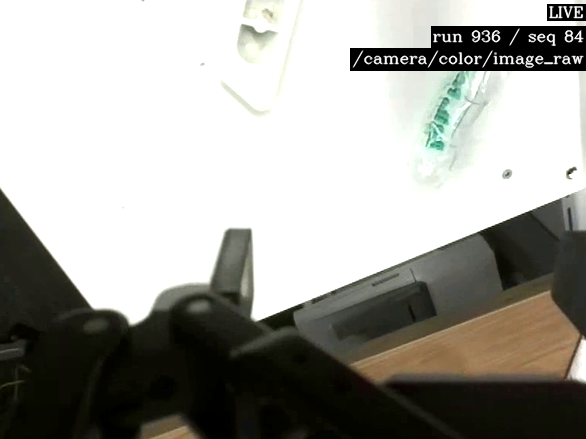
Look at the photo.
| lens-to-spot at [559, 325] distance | 48.1 cm |
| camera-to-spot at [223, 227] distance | 38.1 cm |
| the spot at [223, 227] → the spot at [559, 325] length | 30.7 cm |
